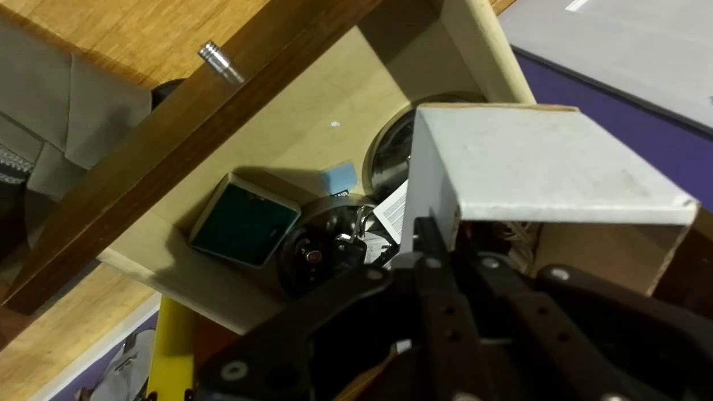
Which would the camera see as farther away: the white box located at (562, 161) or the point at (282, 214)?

the point at (282, 214)

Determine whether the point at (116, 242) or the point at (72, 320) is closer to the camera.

the point at (116, 242)

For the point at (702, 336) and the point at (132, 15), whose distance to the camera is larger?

the point at (132, 15)

